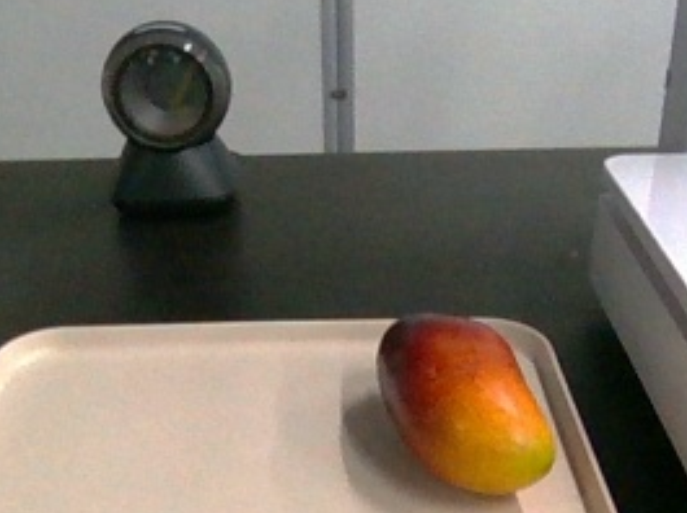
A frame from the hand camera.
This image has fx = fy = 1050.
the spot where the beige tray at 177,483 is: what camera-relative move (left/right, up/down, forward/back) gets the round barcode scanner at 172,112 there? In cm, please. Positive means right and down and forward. [+4, +24, -27]
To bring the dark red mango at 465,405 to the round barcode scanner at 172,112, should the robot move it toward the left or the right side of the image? left
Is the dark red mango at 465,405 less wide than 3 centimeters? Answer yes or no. No.
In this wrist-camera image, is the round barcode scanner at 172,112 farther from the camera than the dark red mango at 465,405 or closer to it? farther
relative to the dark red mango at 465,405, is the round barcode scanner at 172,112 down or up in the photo up
